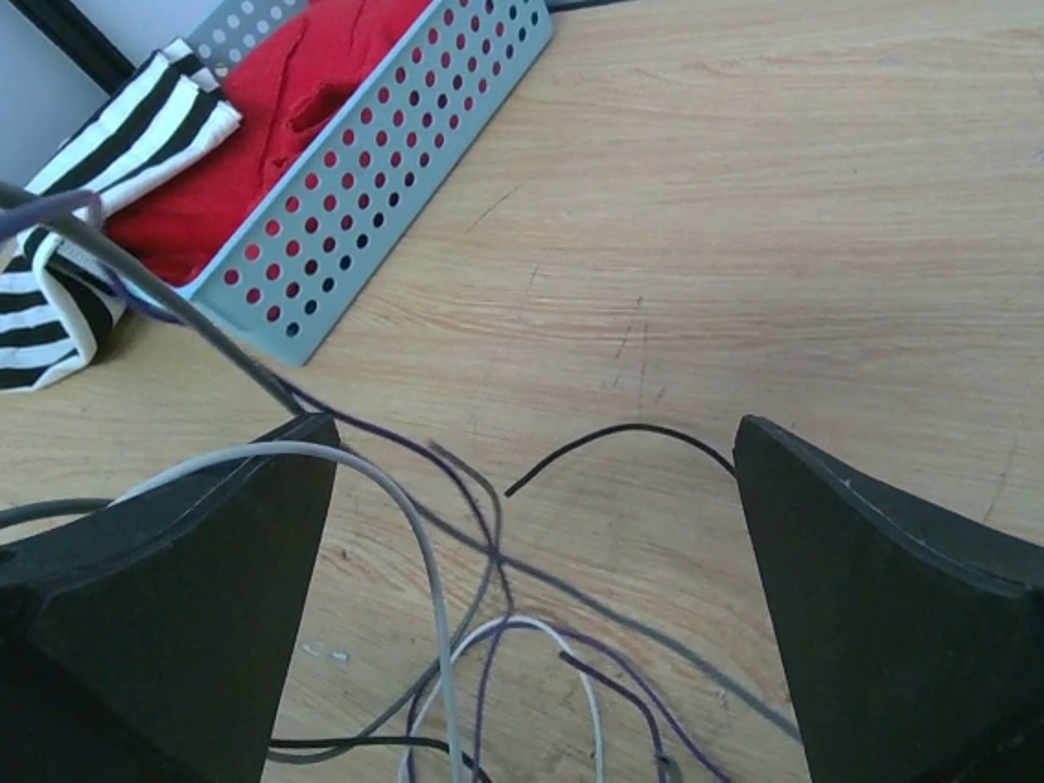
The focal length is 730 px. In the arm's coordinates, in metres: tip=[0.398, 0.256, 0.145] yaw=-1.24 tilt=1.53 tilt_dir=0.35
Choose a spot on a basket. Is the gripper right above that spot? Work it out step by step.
Basket: pixel (280, 284)
Going straight down, the gripper lands at: (701, 610)
Offset right in the image ≈ -0.171 m
Offset up in the image ≈ 0.158 m
Image right, in the arm's axes = (cos(yaw), sin(yaw)) = (cos(-1.24), sin(-1.24)) = (0.325, -0.946)
Image up, in the arm's axes = (-sin(yaw), cos(yaw)) = (0.946, 0.325)
Move = offset right × image right + offset up × image up = -0.171 × (0.325, -0.946) + 0.158 × (0.946, 0.325) = (0.094, 0.213) m
Target = tip + move = (0.398, 0.256) + (0.094, 0.213) = (0.492, 0.469) m
Distance to move = √(0.094² + 0.213²) = 0.233 m
Lined up (within 0.02 m)? 0.233 ≥ 0.02, so no
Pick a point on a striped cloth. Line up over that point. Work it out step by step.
Striped cloth: pixel (113, 161)
Going straight down, the gripper lands at: (701, 610)
Offset right in the image ≈ -0.289 m
Offset up in the image ≈ 0.263 m
Image right, in the arm's axes = (cos(yaw), sin(yaw)) = (cos(-1.24), sin(-1.24)) = (0.325, -0.946)
Image up, in the arm's axes = (-sin(yaw), cos(yaw)) = (0.946, 0.325)
Move = offset right × image right + offset up × image up = -0.289 × (0.325, -0.946) + 0.263 × (0.946, 0.325) = (0.155, 0.359) m
Target = tip + move = (0.398, 0.256) + (0.155, 0.359) = (0.553, 0.615) m
Distance to move = √(0.155² + 0.359²) = 0.391 m
Already lined up (within 0.02 m)? 0.391 ≥ 0.02, so no
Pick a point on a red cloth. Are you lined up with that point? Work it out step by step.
Red cloth: pixel (203, 220)
Going straight down, the gripper lands at: (701, 610)
Offset right in the image ≈ -0.248 m
Offset up in the image ≈ 0.234 m
Image right, in the arm's axes = (cos(yaw), sin(yaw)) = (cos(-1.24), sin(-1.24)) = (0.325, -0.946)
Image up, in the arm's axes = (-sin(yaw), cos(yaw)) = (0.946, 0.325)
Move = offset right × image right + offset up × image up = -0.248 × (0.325, -0.946) + 0.234 × (0.946, 0.325) = (0.141, 0.311) m
Target = tip + move = (0.398, 0.256) + (0.141, 0.311) = (0.539, 0.567) m
Distance to move = √(0.141² + 0.311²) = 0.341 m
Lined up (within 0.02 m)? 0.341 ≥ 0.02, so no
